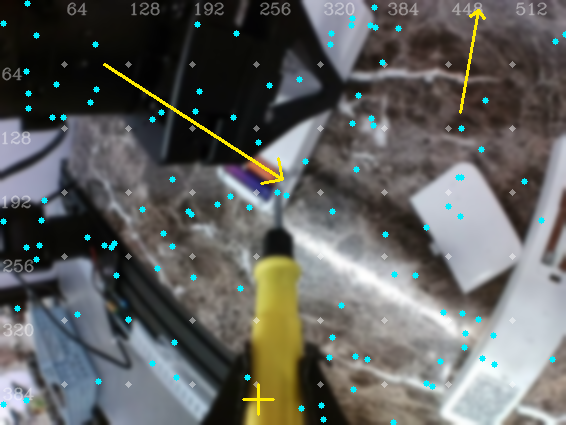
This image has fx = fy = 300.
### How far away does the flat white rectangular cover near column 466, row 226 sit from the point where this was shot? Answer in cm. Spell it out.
Twelve centimetres.

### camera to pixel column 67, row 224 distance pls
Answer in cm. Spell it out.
Thirty-three centimetres.

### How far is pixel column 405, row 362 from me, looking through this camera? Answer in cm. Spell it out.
Fifteen centimetres.

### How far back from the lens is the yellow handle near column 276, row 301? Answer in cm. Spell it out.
Ten centimetres.

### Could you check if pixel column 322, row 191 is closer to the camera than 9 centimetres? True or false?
False.

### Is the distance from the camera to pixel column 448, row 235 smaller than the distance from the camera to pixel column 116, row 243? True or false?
True.

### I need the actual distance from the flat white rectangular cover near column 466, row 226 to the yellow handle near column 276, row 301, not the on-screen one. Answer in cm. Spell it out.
Nine centimetres.

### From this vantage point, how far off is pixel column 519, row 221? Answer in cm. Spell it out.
Eleven centimetres.

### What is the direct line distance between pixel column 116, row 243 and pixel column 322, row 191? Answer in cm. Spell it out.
Twenty-seven centimetres.

